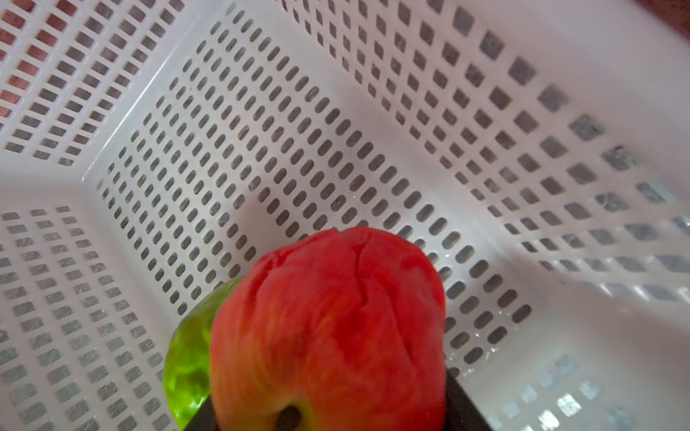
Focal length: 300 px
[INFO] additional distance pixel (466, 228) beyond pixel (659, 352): 56 mm
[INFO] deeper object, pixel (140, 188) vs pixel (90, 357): pixel (140, 188)
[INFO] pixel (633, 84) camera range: 65 mm
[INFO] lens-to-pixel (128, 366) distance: 174 mm
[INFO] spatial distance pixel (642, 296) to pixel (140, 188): 274 mm
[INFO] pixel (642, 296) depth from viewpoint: 108 mm
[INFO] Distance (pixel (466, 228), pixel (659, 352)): 78 mm
